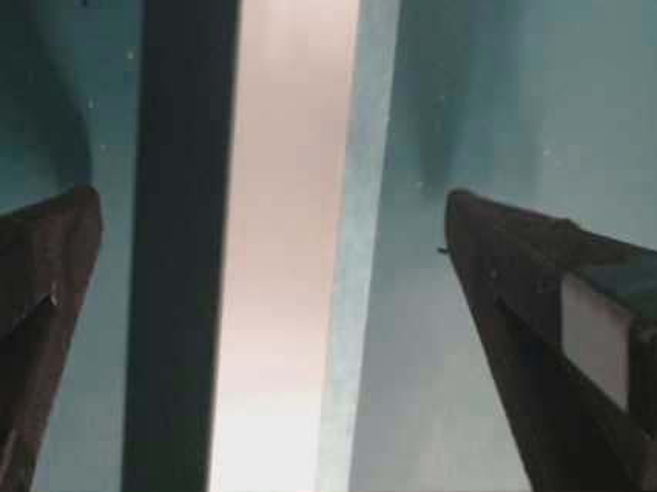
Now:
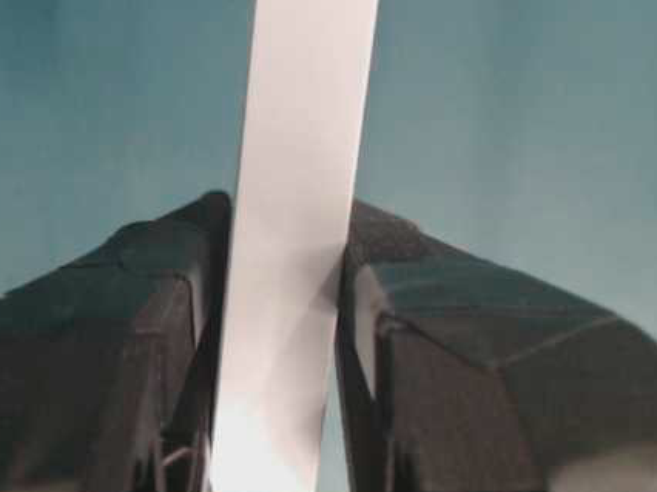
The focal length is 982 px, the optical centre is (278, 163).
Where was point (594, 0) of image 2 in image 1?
out of view
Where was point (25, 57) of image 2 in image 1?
out of view
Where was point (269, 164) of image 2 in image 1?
moved
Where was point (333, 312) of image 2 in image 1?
moved
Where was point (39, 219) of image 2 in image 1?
out of view
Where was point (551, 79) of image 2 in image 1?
out of view
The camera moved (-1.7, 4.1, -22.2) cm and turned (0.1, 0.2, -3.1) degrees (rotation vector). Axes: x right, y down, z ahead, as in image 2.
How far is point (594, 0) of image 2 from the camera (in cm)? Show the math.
Match in image 1: out of view, so can't triangulate
Estimated depth ≈ 38.9 cm
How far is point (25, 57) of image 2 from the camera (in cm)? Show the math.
Match in image 1: out of view, so can't triangulate
Estimated depth ≈ 38.9 cm
